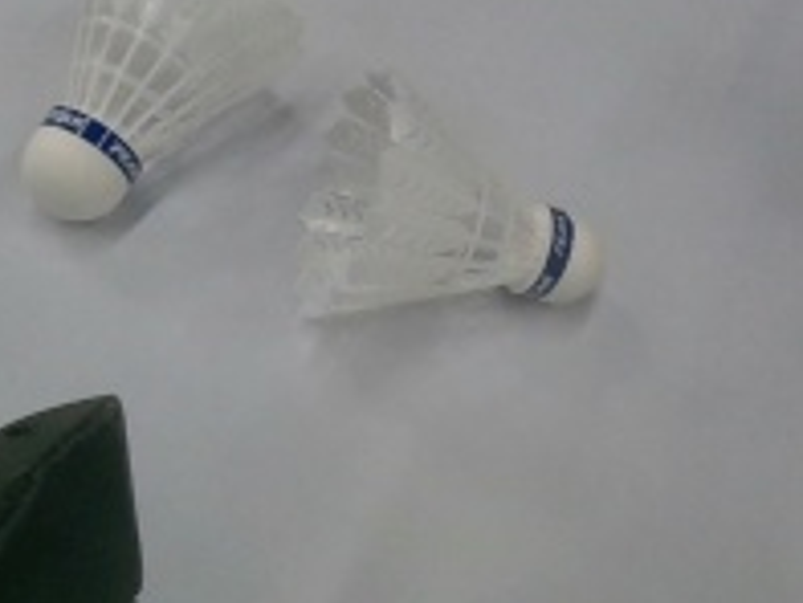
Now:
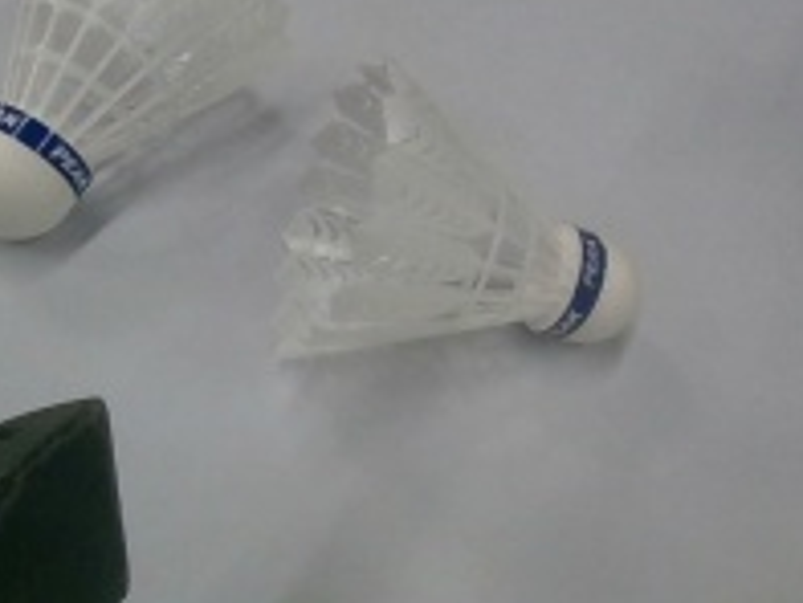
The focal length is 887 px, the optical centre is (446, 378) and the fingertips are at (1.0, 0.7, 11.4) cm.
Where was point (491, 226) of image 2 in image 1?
[476, 206]
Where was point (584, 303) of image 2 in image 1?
[555, 269]
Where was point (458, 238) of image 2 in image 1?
[450, 216]
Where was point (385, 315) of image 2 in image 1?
[389, 281]
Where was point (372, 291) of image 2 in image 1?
[378, 261]
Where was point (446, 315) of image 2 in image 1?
[440, 281]
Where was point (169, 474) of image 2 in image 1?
[212, 416]
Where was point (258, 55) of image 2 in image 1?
[278, 61]
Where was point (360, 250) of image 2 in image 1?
[368, 228]
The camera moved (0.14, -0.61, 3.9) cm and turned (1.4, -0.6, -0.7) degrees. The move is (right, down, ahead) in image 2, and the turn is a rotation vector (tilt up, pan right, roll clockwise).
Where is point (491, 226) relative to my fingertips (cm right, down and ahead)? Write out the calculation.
Same point in image 1: (476, 206)
Lens distortion: small
Without the rotation = (476, 206) rotated by (-1.4, 0.6, 0.7) degrees = (487, 229)
Disparity in x = 487 − 491 = -4 px, too small to triangulate
Estimated depth ≈ 17.9 cm
Right of the camera = (x − centre x) × depth / focal length = (491 − 446) × 17.9 / 887 = 0.9 cm
Down from the camera = (y − centre y) × depth / focal length = (226 − 378) × 17.9 / 887 = -3.1 cm
Offset = (right, down, depth) − fingertips = (0.9, -3.1, 17.9) − (1.0, 0.7, 11.4) = (-0.1, -3.8, 6.5) cm
Is that point where the fingertips would close? no
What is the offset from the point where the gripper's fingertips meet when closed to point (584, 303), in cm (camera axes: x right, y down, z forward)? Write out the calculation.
Same point in image 1: (555, 269)
Lens distortion: small, but the shift is too small to rely on once the turn is undone
Estimated depth ≈ 19.7 cm
Right of the camera = (x − centre x) × depth / focal length = (584 − 446) × 19.7 / 887 = 3.1 cm
Down from the camera = (y − centre y) × depth / focal length = (303 − 378) × 19.7 / 887 = -1.7 cm
Offset = (right, down, depth) − fingertips = (3.1, -1.7, 19.7) − (1.0, 0.7, 11.4) = (2.1, -2.4, 8.3) cm
Is that point where the fingertips would close? no
